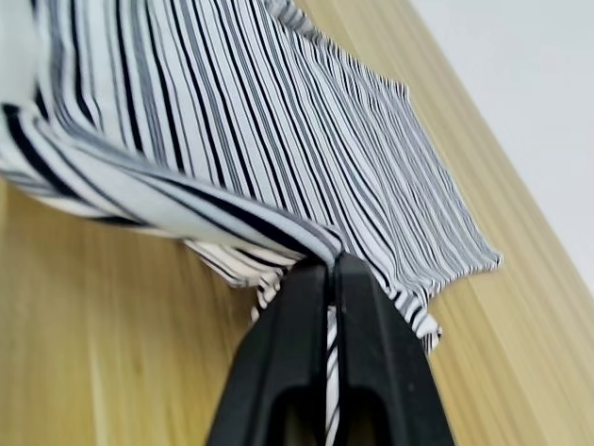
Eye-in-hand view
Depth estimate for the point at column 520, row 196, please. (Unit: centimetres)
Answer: Roughly 51.0 cm.
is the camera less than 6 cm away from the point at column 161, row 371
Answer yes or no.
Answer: No.
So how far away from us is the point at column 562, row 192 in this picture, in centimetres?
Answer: Roughly 52.4 cm.
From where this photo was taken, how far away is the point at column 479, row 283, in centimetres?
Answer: Roughly 31.5 cm.
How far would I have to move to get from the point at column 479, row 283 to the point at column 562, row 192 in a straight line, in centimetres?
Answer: Roughly 38.0 cm.
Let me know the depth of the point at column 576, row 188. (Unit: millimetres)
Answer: Roughly 512 mm.
